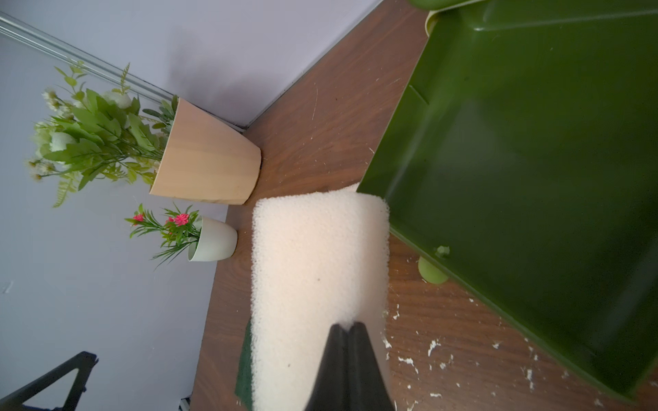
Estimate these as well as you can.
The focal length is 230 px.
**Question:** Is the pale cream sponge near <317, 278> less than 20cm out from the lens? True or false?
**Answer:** true

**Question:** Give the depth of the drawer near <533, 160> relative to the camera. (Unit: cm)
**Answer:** approximately 17.2cm

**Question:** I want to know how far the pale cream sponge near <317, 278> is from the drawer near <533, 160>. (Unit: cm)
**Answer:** approximately 18.1cm

